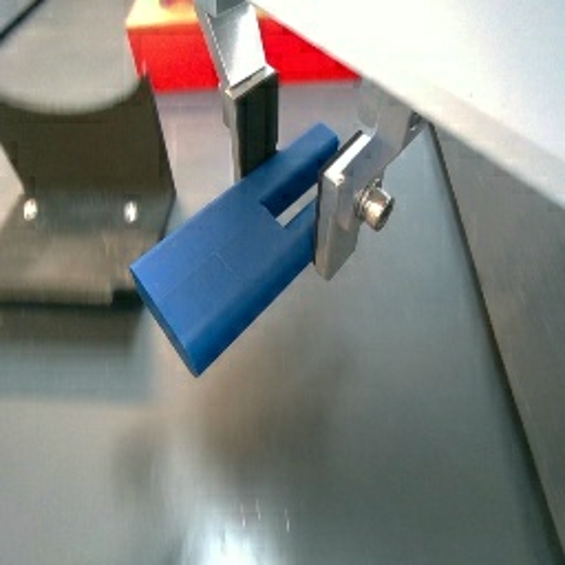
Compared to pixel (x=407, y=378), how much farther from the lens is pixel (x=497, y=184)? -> approx. 0.034 m
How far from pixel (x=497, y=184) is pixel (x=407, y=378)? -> approx. 0.117 m
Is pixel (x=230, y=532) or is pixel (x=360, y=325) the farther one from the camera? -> pixel (x=360, y=325)
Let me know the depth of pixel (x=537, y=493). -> approx. 0.155 m
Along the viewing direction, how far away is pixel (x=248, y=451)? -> approx. 0.169 m
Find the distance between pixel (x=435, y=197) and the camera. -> approx. 0.256 m
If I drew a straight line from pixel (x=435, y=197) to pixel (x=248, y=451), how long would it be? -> approx. 0.194 m
